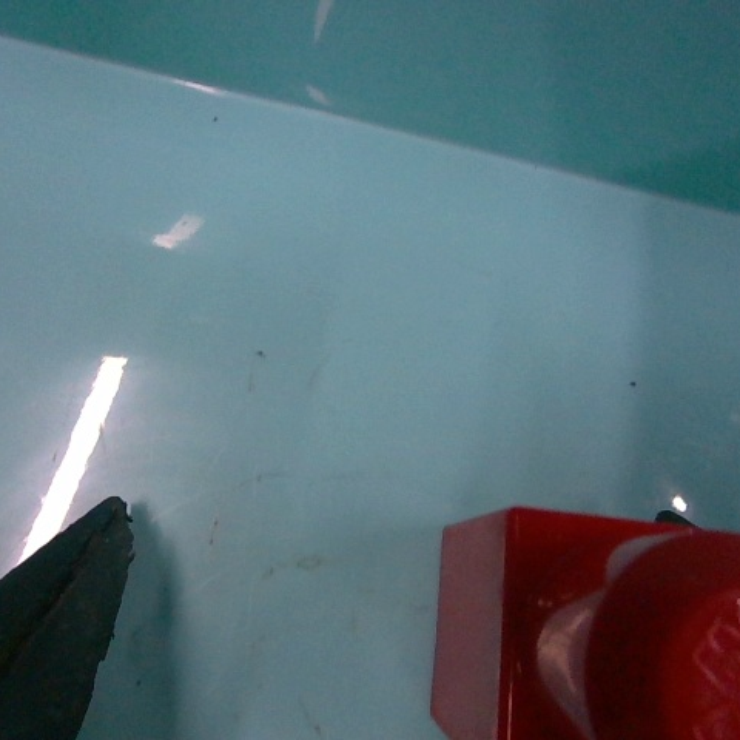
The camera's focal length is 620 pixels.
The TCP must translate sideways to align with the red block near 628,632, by 2.0 cm to the right.
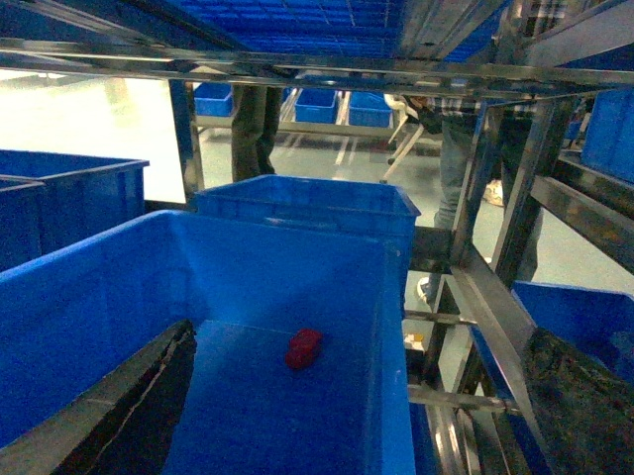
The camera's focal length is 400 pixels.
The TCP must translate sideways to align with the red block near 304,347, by 3.7 cm to the left.
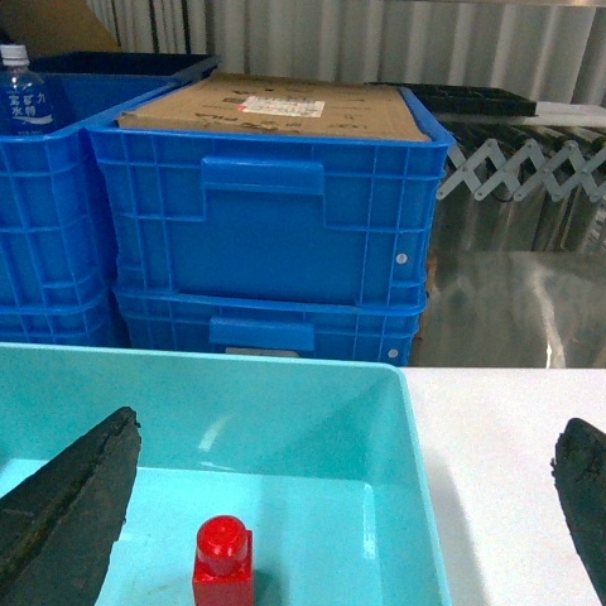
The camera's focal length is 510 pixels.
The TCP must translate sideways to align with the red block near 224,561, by 4.9 cm to the left.
